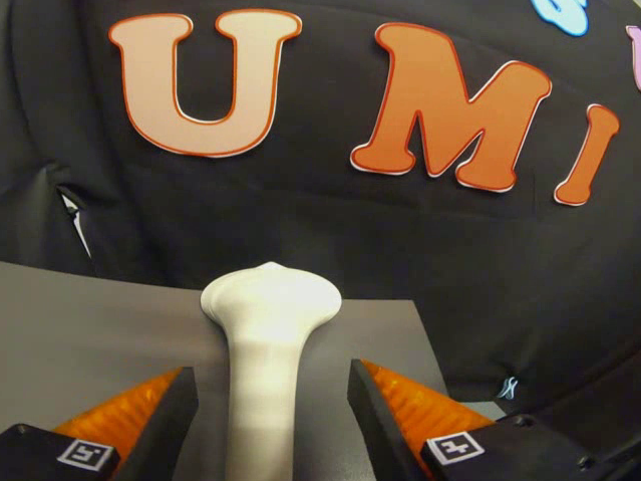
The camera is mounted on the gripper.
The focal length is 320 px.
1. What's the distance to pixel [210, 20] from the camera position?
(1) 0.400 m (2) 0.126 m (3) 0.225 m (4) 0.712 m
1
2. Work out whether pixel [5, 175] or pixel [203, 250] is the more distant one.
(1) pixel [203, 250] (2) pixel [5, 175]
1
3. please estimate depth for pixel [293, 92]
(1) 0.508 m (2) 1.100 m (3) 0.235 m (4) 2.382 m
1
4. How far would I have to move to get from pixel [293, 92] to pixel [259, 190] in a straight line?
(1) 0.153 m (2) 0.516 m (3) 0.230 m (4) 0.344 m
3
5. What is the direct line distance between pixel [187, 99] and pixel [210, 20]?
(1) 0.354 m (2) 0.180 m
2
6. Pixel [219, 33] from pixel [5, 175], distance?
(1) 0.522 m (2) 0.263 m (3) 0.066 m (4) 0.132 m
1
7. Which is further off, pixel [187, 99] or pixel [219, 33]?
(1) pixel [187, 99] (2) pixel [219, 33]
1
